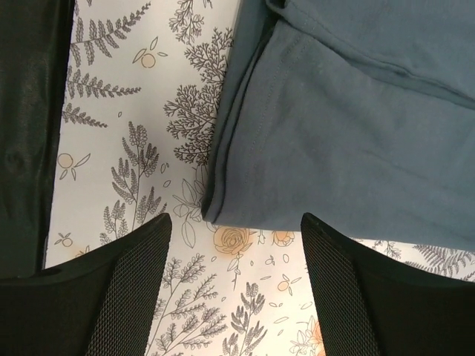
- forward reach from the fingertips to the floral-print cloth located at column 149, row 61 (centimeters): 7.1
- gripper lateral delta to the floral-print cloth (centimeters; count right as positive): -4.7
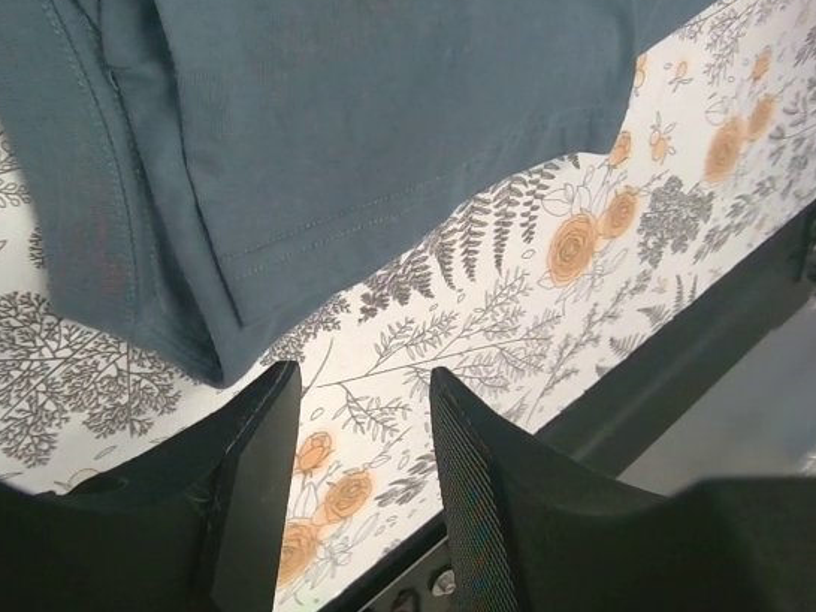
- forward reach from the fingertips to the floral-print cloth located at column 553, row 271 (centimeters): 13.3
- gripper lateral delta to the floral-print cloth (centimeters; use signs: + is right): 10.1
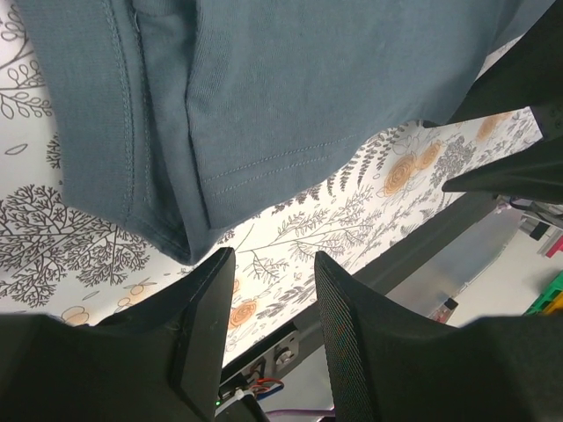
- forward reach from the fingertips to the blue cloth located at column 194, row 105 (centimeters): 2.9
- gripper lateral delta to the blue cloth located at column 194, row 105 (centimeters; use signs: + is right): -2.8
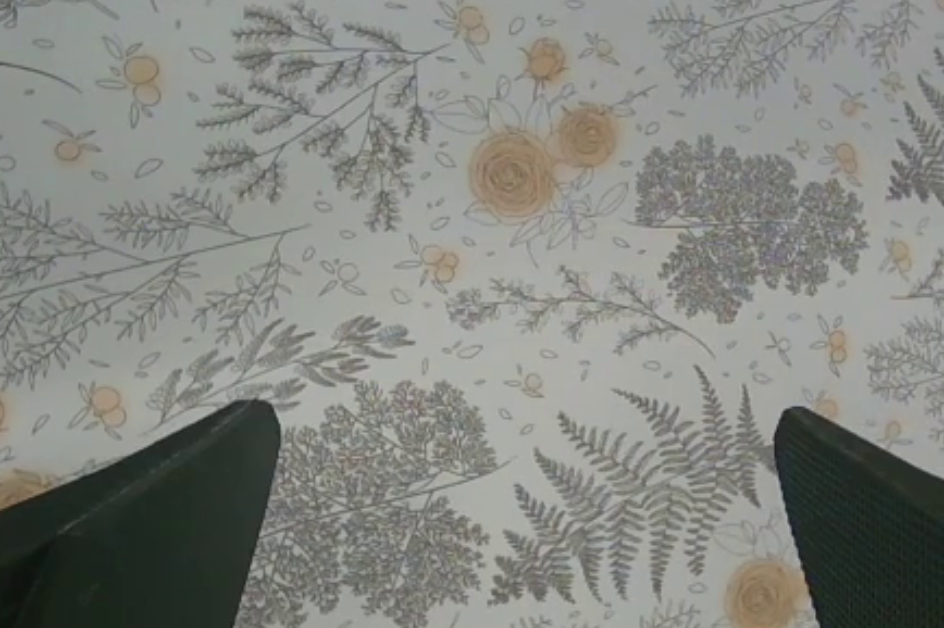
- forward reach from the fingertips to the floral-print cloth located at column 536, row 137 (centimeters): 22.7
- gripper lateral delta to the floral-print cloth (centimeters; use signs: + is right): 0.4
